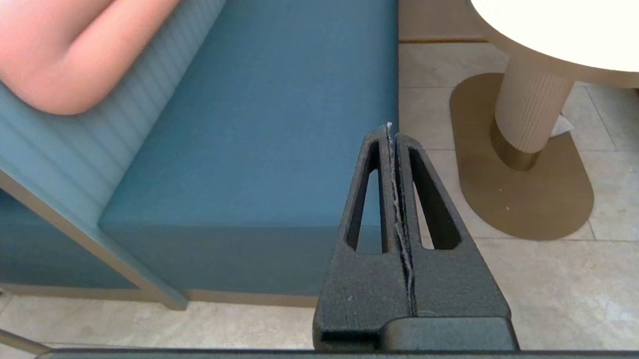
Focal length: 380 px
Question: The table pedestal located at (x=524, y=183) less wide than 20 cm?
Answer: no

